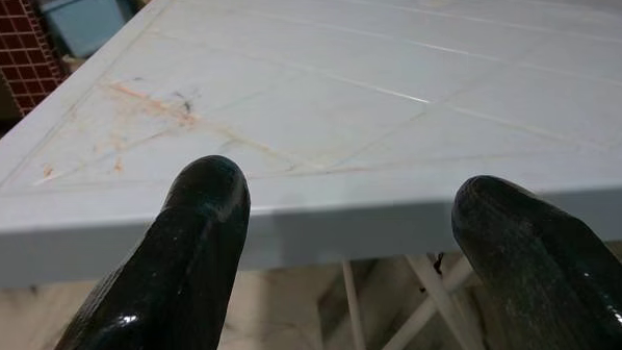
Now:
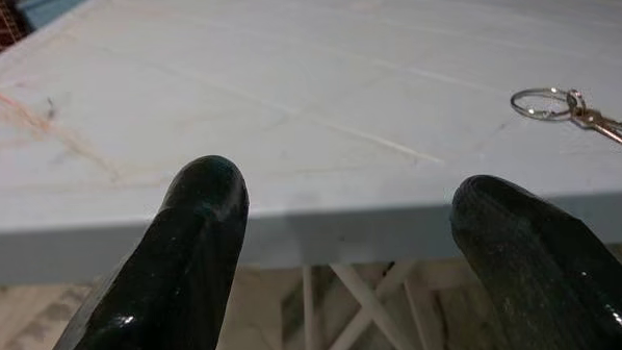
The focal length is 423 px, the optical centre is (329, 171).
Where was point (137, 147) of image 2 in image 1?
[296, 136]
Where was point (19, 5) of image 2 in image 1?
[43, 7]
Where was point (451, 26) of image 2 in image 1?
[533, 23]
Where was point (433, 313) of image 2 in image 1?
[469, 308]
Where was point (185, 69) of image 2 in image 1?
[297, 63]
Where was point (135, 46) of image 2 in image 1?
[231, 42]
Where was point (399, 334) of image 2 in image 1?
[466, 327]
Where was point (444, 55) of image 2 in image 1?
[544, 50]
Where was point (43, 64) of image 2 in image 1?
[148, 59]
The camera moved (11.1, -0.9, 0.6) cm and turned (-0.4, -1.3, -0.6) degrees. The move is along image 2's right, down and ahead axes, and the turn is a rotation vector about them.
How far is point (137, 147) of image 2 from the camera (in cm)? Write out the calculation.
Same point in image 1: (296, 136)
Lens distortion: small
Corrected for the turn = (296, 136) rotated by (0.4, 1.3, 0.6) degrees = (306, 133)
Parallax in x = 306 - 137 = 169 px
Pixels from centre = 306 - 329 = -23 px
Depth = (focal length * move right - pixels from centre * move ahead) / parallax = (423 * 11.1 - (-23) * 0.6) / 169 = (4695.3 - (-13.8)) / 169 = 4709.1 / 169 = 27.9 cm
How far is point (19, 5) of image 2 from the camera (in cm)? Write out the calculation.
Same point in image 1: (43, 7)
Lens distortion: small
Corrected for the turn = (43, 7) rotated by (0.4, 1.3, 0.6) degrees = (58, 3)
Parallax in x = 58 - 19 = 39 px
Pixels from centre = 58 - 329 = -271 px
Depth = (focal length * move right - pixels from centre * move ahead) / parallax = (423 * 11.1 - (-271) * 0.6) / 39 = (4695.3 - (-162.6)) / 39 = 4857.9 / 39 = 124.6 cm
